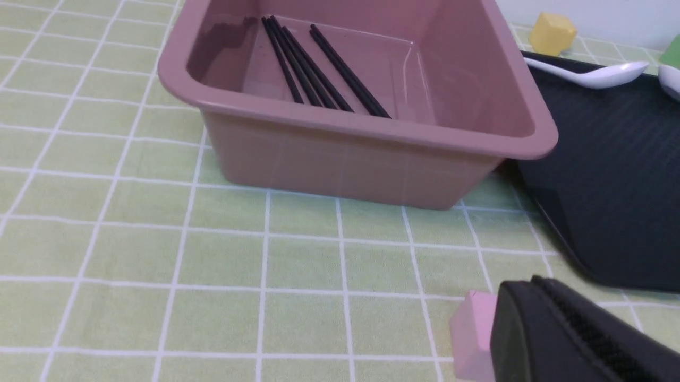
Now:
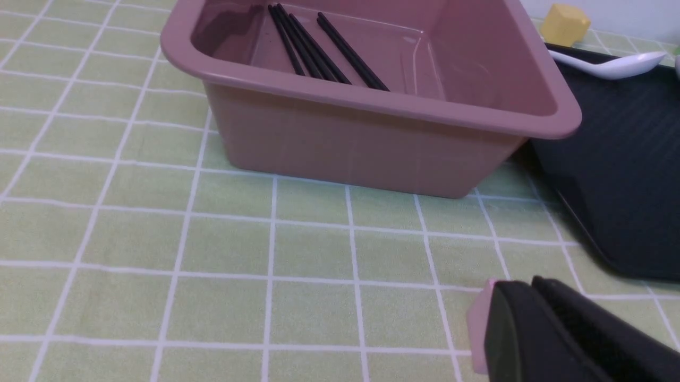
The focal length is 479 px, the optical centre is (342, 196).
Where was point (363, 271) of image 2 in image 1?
[351, 282]
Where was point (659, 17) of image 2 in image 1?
[645, 25]
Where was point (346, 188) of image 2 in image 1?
[337, 201]
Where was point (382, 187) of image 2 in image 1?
[371, 200]
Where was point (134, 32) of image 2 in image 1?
[131, 48]
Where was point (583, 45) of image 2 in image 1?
[570, 54]
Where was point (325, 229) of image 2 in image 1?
[316, 242]
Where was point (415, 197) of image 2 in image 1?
[403, 209]
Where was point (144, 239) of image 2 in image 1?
[144, 253]
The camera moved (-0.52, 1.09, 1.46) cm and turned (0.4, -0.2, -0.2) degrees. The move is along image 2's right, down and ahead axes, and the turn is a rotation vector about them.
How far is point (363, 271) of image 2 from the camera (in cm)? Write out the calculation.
Same point in image 1: (351, 282)
Lens distortion: small
Corrected for the turn = (351, 282) rotated by (-0.4, 0.2, 0.2) degrees = (352, 285)
Disparity in y = 285 − 271 = 14 px
Pixels from centre = 285 − 196 = 89 px
Depth = (focal length × move down − pixels from centre × move ahead) ÷ disparity = (479 × 1.09 − 89 × 1.46) ÷ 14 = (522.11 − 129.94) ÷ 14 = 392.17 ÷ 14 = 28.0 cm
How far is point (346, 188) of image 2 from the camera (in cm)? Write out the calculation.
Same point in image 1: (337, 201)
Lens distortion: small
Corrected for the turn = (337, 201) rotated by (-0.4, 0.2, 0.2) degrees = (339, 204)
Disparity in y = 204 − 188 = 16 px
Pixels from centre = 204 − 196 = 8 px
Depth = (focal length × move down − pixels from centre × move ahead) ÷ disparity = (479 × 1.09 − 8 × 1.46) ÷ 16 = (522.11 − 11.68) ÷ 16 = 510.43 ÷ 16 = 31.9 cm
